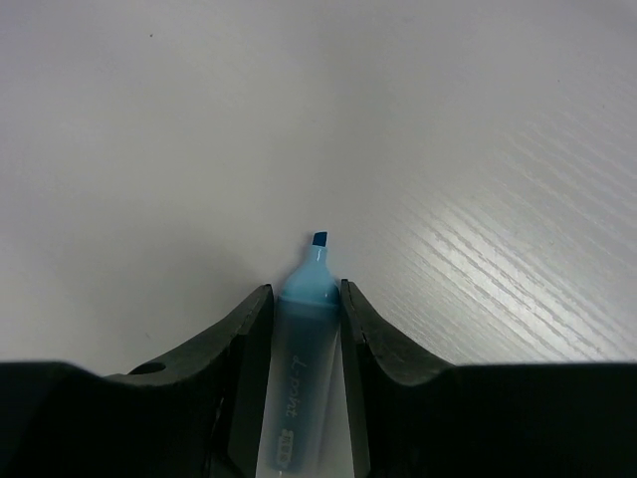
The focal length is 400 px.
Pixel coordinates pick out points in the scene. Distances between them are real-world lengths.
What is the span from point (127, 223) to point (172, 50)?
7.2cm

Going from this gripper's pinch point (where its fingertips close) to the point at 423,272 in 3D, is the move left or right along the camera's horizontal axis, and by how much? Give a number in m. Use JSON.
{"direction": "right", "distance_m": 0.044}

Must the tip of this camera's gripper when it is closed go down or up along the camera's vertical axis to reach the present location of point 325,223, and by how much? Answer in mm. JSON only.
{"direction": "up", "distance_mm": 26}

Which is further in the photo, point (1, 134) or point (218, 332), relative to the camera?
point (1, 134)

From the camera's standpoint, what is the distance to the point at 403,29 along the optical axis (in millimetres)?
155

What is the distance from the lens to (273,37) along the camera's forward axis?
0.156 metres

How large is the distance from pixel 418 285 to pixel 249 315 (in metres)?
0.069

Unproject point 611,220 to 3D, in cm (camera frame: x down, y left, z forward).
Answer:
(-0.8, -11.0, 14.7)

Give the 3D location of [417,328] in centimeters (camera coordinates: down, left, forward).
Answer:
(3.2, -3.6, 14.7)

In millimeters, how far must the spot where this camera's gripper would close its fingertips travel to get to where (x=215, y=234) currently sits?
42

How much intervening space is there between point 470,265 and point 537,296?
0.028m

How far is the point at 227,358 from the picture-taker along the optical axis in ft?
0.268

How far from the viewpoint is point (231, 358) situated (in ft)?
0.270

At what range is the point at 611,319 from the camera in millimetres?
145

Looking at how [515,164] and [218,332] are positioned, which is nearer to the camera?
[218,332]

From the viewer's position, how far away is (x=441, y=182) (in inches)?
5.91

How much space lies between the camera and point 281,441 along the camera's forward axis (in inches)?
5.45

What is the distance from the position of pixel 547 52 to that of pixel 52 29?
200 mm

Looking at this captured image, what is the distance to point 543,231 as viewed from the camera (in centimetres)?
14.8

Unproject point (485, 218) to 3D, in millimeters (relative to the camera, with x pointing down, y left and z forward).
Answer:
(-9, -62, 149)

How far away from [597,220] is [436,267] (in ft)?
0.209

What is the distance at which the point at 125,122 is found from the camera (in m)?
0.156

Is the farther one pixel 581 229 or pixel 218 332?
pixel 581 229

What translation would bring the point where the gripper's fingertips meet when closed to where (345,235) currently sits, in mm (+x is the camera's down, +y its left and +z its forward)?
(-22, -15, 1)

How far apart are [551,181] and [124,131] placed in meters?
0.168
